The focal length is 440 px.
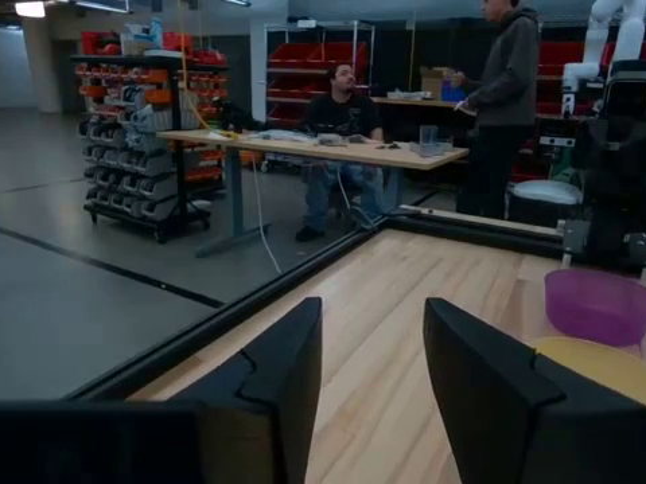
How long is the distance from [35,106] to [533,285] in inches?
252.86

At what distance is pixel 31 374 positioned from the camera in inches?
65.69

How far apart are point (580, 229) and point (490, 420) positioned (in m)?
0.728

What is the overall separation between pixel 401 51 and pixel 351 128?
2.997 meters

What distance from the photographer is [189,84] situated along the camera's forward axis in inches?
133.00

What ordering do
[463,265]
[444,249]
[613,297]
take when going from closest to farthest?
[613,297]
[463,265]
[444,249]

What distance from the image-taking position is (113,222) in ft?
11.037

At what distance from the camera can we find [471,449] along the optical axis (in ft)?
0.258

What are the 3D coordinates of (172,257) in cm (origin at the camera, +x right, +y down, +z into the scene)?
(-94.4, 9.8, 278.8)

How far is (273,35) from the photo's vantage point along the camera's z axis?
5.761 m

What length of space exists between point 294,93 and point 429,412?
591.0 centimetres

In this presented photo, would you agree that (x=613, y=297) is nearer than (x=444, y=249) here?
Yes

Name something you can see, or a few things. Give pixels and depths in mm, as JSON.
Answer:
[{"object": "table", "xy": [412, 156], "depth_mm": 2316}]

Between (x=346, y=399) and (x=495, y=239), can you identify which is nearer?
(x=346, y=399)

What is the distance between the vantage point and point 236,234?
312.8 cm

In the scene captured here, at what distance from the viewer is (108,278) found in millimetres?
2461

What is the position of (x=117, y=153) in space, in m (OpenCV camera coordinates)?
(-1.466, -0.630, 3.176)

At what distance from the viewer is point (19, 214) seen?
3.458 meters
